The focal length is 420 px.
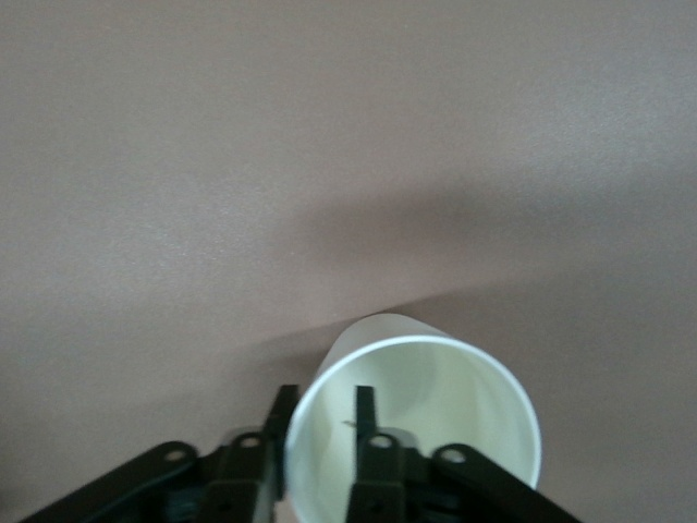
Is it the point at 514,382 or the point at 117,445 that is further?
the point at 117,445

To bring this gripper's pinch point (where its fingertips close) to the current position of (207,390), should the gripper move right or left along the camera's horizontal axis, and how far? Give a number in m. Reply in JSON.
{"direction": "left", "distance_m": 0.061}

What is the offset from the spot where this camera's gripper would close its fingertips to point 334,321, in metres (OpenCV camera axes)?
(0.002, -0.035, 0.041)

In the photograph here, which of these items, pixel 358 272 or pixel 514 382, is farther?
pixel 358 272

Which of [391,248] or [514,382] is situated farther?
[391,248]

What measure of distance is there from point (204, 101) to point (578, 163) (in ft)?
0.586

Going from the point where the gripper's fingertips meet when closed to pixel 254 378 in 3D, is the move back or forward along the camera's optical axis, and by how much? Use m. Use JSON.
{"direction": "forward", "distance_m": 0.043}

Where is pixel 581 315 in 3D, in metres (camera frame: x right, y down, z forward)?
(0.112, 0.024, 0.206)

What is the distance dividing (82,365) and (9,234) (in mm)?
71

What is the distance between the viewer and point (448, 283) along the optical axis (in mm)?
204

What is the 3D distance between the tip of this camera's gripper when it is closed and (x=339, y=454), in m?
0.023

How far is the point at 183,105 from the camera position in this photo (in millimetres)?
195

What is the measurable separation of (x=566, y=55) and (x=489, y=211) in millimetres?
80

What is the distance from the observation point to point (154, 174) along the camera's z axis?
7.78 inches

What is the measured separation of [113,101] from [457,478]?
209 mm

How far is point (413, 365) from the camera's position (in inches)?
8.07

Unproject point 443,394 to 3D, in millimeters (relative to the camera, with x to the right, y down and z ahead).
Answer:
(43, 60, 195)

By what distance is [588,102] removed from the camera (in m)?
0.197

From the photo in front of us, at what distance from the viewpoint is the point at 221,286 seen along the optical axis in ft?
0.665

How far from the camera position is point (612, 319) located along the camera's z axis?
0.206 metres

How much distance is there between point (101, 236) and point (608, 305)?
9.74 inches

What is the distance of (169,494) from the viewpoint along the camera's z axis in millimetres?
104

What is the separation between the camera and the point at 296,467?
13.3 cm

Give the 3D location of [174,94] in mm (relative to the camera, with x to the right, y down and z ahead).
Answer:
(-82, -80, 194)

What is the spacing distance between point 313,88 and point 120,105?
9.0 cm
